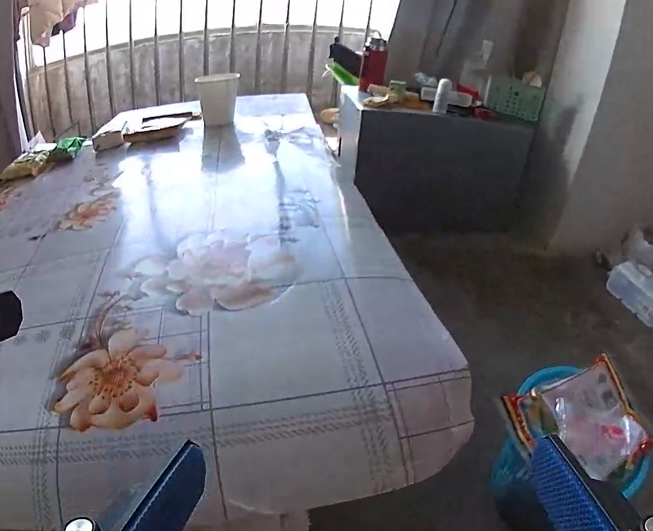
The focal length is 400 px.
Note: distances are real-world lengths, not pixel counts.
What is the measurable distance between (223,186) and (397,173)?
2.533ft

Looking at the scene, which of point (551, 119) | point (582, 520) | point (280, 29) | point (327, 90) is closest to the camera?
point (582, 520)

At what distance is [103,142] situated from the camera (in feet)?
1.811

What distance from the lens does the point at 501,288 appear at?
1049mm

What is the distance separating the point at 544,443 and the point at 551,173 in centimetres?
132.3

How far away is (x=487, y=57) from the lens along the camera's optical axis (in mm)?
1054

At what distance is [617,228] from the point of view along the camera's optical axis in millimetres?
1187

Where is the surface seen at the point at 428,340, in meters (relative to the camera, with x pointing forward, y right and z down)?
(0.250, 0.066, 0.047)

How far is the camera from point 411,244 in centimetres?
120.0

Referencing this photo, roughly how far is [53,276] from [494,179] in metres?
1.168

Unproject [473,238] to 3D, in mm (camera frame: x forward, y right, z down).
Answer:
(1256, 476, -98)

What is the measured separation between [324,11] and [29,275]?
2.121 m

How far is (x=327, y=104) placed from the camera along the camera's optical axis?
2.237 meters

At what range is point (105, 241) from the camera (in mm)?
343

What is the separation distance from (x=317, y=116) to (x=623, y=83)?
1.675 meters

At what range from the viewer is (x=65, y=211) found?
0.401 meters

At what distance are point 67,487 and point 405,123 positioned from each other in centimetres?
105.3

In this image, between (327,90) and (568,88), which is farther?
(327,90)

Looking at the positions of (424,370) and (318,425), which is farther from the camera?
(424,370)

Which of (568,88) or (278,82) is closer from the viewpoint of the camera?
(568,88)

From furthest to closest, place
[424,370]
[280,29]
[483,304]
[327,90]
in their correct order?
[327,90] → [280,29] → [483,304] → [424,370]

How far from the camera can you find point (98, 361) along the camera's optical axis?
0.228 metres

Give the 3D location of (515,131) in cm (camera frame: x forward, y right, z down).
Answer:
(105.1, 54.0, -41.7)
